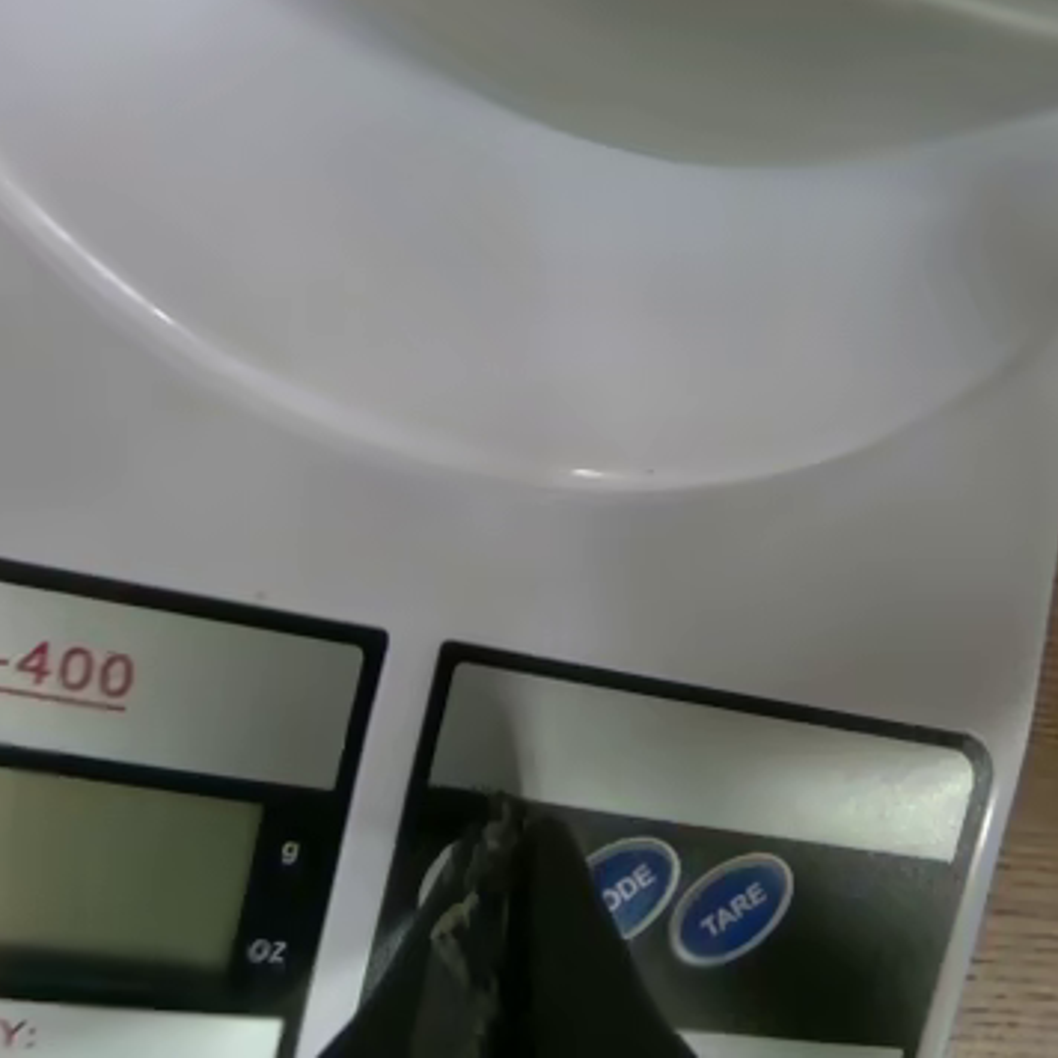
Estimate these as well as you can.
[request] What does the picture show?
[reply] A close-up of a white digital scale with a blank display and a button panel, partly blocked by a dark gripper.
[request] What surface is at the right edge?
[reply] A brown wood-grain surface
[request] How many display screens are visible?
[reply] One screen
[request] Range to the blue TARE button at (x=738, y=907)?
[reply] 109 millimeters or so.
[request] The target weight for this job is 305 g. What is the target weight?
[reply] The target weight is 305 g.
